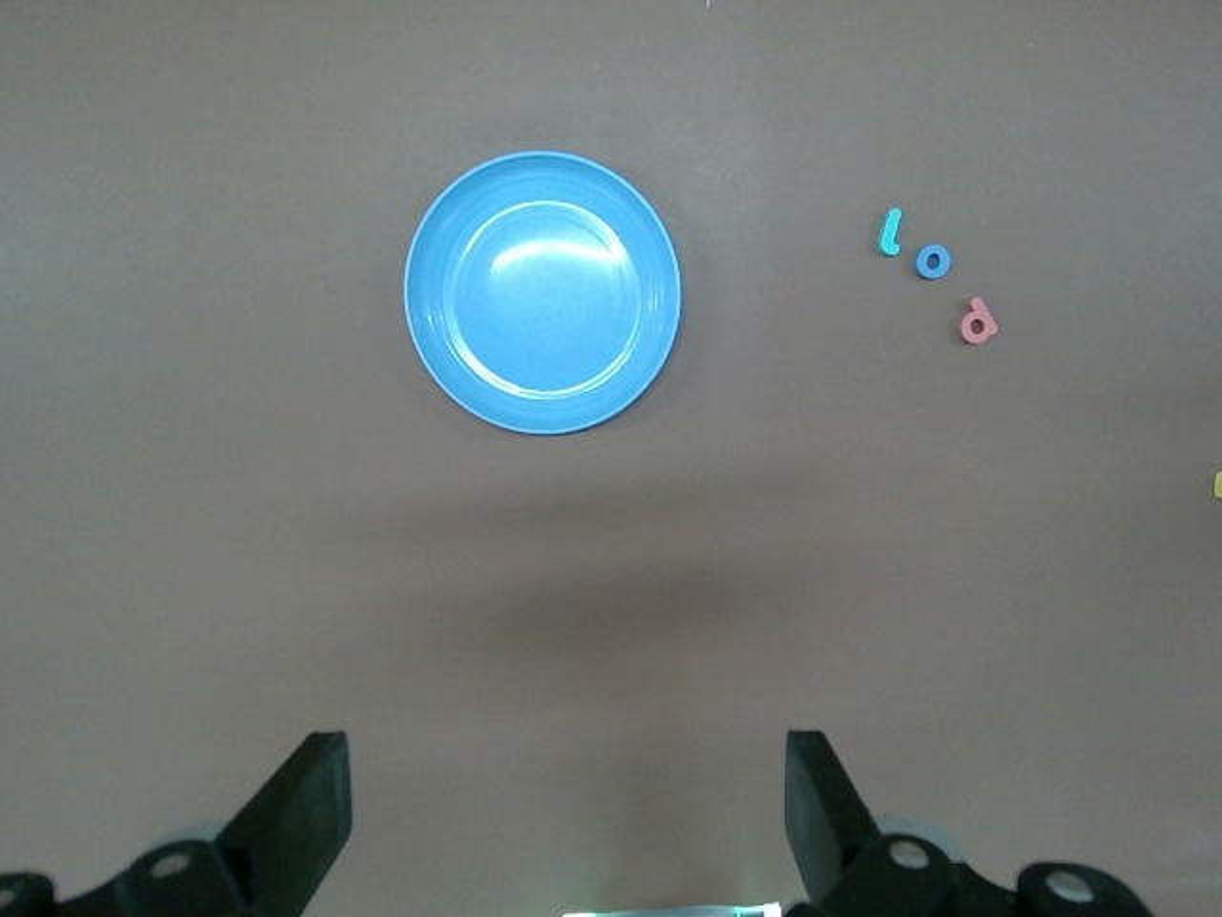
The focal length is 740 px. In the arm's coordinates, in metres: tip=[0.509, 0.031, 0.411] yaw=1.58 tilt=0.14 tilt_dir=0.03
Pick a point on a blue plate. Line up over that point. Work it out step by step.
Blue plate: at (541, 277)
Spot straight below the gripper: (601, 426)
Gap right in the picture ≈ -0.041 m
Gap up in the picture ≈ 0.112 m
Picture right, in the arm's axes = (cos(yaw), sin(yaw)) = (cos(1.58), sin(1.58)) = (-0.009, 1.000)
Picture up, in the arm's axes = (-sin(yaw), cos(yaw)) = (-1.000, -0.009)
Move = gap right × picture right + gap up × picture up = -0.041 × (-0.009, 1.000) + 0.112 × (-1.000, -0.009) = (-0.112, -0.042) m
Target = tip + move = (0.509, 0.031) + (-0.112, -0.042) = (0.397, -0.011) m
Length of the move = √((-0.112)² + (-0.042)²) = 0.120 m
Lined up before the move (within 0.02 m)? 0.120 ≥ 0.02, so no
